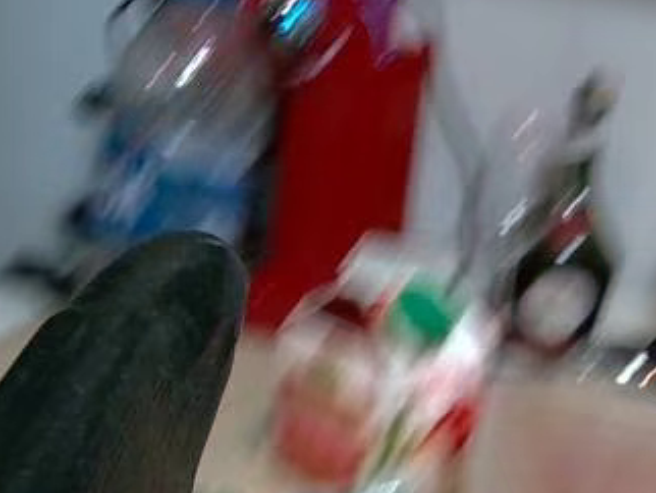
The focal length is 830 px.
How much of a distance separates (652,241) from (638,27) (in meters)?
0.218

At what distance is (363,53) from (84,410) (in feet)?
1.768

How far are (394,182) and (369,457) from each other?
0.323 metres

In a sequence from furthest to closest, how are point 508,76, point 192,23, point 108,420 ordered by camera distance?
1. point 508,76
2. point 192,23
3. point 108,420

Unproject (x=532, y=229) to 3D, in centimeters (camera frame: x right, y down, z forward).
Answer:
(17.4, -1.4, 68.5)

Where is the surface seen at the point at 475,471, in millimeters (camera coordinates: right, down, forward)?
(52, 80, 291)

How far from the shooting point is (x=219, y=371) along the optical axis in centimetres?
9.4

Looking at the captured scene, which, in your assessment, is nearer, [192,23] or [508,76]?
[192,23]

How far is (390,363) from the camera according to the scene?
0.334m

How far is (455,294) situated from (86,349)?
0.304m

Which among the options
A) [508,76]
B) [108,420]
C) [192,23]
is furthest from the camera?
[508,76]

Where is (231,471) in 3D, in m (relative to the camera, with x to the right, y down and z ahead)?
(-0.042, 0.099, 0.375)

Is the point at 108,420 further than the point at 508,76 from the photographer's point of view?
No

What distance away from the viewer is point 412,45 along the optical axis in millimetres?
607

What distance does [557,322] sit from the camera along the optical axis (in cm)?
68.4

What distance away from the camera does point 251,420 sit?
435 mm

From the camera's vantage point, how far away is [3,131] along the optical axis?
2.833ft

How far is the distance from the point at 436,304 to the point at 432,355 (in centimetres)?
2.2

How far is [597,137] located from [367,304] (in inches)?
17.54

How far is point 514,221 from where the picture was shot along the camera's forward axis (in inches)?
27.53

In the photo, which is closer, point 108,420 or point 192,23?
point 108,420

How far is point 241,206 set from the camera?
364 millimetres

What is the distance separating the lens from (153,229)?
0.334 m
